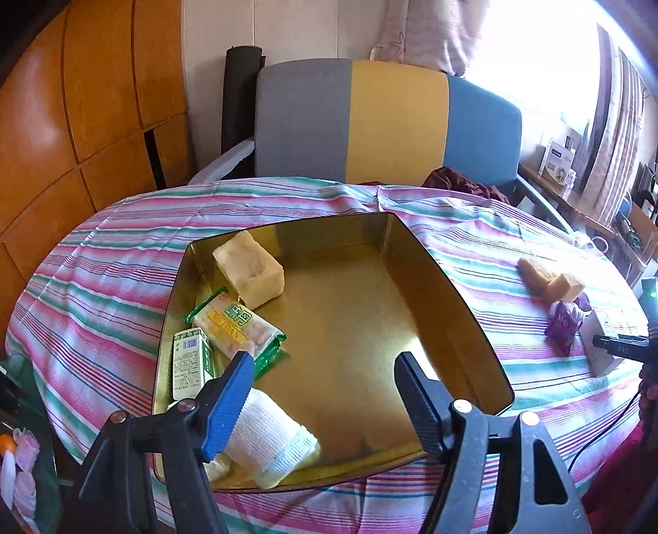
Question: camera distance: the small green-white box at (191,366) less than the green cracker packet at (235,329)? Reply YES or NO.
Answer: YES

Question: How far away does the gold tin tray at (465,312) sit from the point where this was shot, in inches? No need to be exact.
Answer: Around 8 inches

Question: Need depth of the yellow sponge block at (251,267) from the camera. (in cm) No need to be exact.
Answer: Around 26 centimetres

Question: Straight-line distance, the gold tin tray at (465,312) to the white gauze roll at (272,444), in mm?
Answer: Around 194 millimetres

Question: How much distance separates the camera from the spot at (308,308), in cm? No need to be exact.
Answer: Around 28 centimetres

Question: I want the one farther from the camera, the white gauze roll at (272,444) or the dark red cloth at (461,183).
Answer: The dark red cloth

